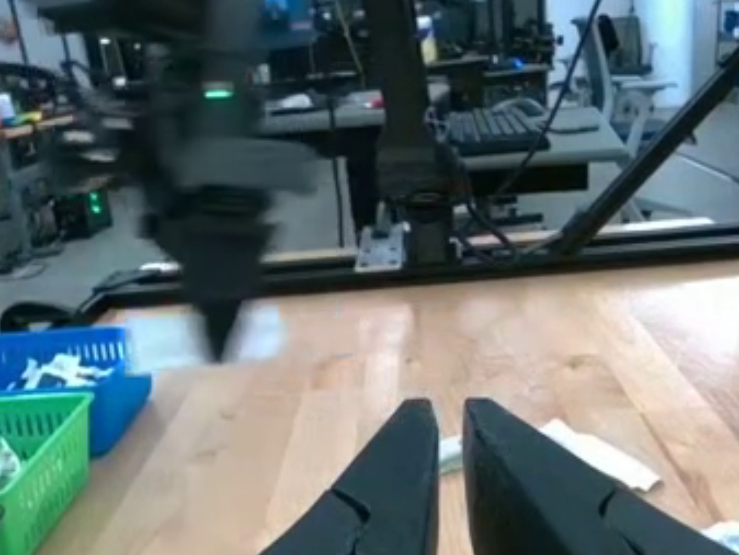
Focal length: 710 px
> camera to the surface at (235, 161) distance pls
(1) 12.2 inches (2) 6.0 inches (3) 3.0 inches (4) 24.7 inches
(1) 12.2 inches
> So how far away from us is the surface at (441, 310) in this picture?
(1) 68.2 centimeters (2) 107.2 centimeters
(1) 68.2 centimeters
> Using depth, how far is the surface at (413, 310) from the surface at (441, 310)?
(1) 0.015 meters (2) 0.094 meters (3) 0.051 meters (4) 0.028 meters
(4) 0.028 meters
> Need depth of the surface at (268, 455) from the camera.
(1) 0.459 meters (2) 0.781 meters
(1) 0.459 meters
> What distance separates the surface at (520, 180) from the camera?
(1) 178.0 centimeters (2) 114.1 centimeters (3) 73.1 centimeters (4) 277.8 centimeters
(2) 114.1 centimeters
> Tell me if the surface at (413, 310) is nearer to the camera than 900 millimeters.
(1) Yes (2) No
(1) Yes
